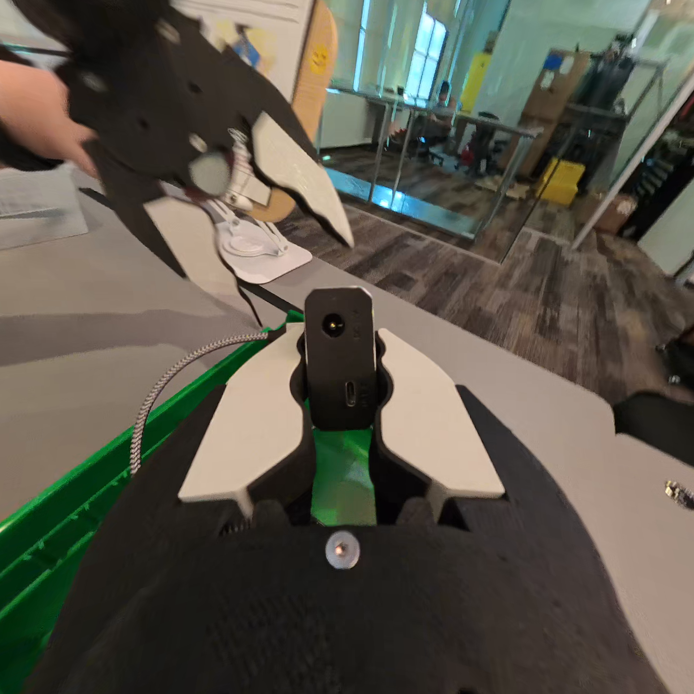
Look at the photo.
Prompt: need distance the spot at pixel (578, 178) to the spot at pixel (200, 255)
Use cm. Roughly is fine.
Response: I get 605 centimeters.

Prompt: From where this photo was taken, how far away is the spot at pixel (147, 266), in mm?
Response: Its depth is about 488 millimeters.

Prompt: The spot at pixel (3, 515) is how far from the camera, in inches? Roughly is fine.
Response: Close to 9 inches.

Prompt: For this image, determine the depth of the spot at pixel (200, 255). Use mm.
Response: Depth: 169 millimeters.

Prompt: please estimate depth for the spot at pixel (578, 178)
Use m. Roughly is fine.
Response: Looks like 4.38 meters.

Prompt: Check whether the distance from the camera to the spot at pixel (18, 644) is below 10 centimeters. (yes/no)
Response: No

